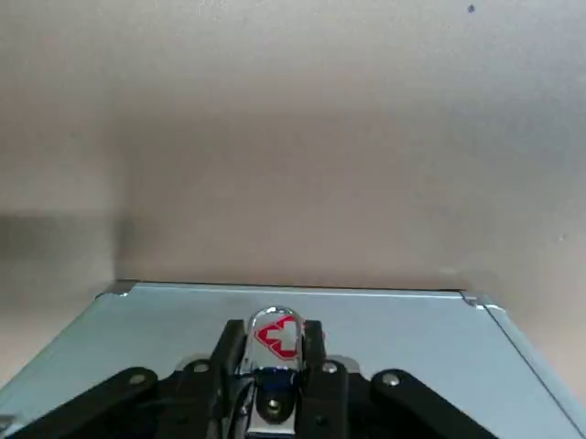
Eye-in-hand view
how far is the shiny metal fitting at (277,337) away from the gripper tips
1.3 centimetres
